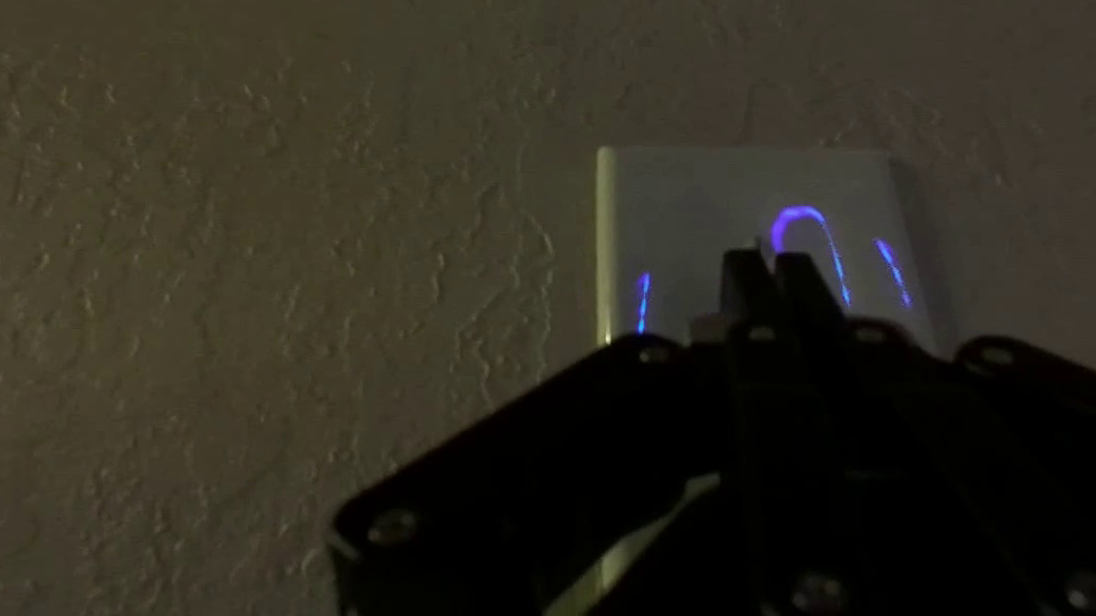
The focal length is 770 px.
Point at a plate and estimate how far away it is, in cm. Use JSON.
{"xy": [679, 205], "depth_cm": 20.6}
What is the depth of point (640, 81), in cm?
23.0
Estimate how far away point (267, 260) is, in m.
0.194
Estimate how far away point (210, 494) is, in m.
0.167
